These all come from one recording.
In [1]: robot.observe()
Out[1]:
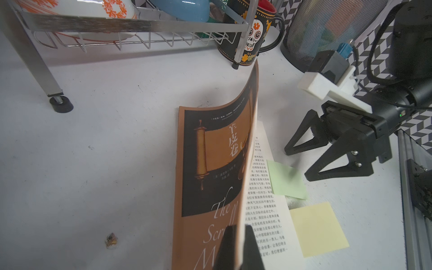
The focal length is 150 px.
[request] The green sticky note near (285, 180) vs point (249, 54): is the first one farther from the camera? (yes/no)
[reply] No.
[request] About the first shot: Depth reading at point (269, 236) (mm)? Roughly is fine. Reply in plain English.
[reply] The range from the camera to point (269, 236) is 186 mm.
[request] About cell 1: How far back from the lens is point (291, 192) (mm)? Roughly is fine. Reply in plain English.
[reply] Seen from the camera, point (291, 192) lies at a depth of 231 mm.
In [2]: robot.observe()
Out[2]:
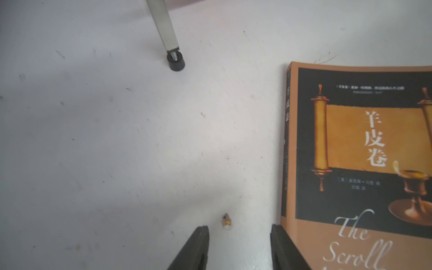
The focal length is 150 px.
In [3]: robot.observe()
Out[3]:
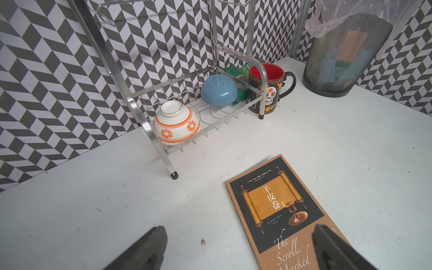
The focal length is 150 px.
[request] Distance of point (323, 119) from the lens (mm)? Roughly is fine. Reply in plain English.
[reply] In camera coordinates, point (323, 119) has a depth of 469 mm.
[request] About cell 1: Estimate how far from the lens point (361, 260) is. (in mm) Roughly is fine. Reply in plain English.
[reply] The depth at point (361, 260) is 217 mm.
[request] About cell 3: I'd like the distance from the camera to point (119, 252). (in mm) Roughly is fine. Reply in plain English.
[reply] As far as I can tell, point (119, 252) is 284 mm from the camera.
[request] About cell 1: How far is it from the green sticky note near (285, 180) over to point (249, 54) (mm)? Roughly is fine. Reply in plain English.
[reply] The actual distance between the green sticky note near (285, 180) and point (249, 54) is close to 271 mm.
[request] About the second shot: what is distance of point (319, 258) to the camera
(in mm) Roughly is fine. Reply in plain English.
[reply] The distance from the camera to point (319, 258) is 118 mm.
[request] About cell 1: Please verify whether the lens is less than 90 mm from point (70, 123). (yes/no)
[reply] No.
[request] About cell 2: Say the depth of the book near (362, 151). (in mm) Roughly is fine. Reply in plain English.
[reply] The camera is separated from the book near (362, 151) by 138 mm.
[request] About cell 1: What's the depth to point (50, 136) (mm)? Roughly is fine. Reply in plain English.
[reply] From where the picture was taken, point (50, 136) is about 160 mm away.
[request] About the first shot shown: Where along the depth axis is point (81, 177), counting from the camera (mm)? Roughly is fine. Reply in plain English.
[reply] Along the camera's viewing axis, point (81, 177) is 152 mm out.
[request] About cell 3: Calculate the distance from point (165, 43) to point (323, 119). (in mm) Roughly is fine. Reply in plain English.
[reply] Point (323, 119) lies at a distance from point (165, 43) of about 521 mm.
